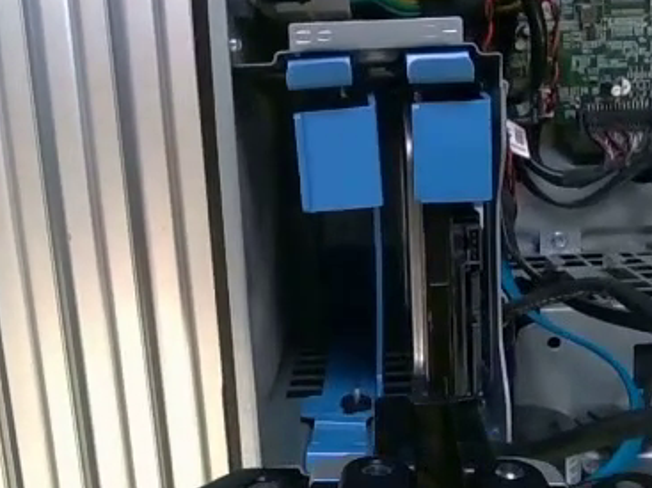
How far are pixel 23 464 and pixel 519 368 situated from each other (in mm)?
261

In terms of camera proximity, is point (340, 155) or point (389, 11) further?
point (389, 11)

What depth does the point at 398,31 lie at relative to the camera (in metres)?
0.175

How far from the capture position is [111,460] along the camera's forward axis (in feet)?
1.206

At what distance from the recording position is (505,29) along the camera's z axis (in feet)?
0.858

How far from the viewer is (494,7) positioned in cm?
25.4

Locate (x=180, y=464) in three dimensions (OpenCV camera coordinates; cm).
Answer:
(-7.3, 11.2, 36.7)

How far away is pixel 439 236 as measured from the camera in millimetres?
190

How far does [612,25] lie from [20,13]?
27.1 cm

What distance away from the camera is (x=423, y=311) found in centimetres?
19.6

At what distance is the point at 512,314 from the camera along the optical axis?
241 millimetres

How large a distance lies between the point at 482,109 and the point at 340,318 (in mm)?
157

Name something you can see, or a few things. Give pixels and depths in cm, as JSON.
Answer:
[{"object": "disk", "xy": [452, 293], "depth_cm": 19.2}]

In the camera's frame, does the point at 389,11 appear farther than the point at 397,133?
Yes

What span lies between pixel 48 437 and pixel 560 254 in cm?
27.0

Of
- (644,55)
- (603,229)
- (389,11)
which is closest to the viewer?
(389,11)

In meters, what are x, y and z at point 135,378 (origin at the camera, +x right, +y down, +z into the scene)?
(-0.094, 0.067, 0.360)

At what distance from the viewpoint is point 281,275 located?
262mm
